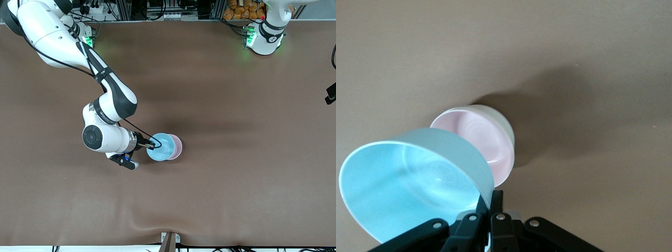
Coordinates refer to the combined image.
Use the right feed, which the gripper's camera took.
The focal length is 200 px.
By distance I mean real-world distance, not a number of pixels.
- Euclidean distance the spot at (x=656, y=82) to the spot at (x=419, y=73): 11.8 in
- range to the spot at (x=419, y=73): 11.6 in
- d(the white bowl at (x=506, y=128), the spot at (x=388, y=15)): 8.7 in
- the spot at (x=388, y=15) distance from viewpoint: 10.6 in
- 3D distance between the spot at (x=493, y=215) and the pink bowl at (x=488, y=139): 6.2 in
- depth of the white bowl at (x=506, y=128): 10.3 in
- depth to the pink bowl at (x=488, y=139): 10.6 in
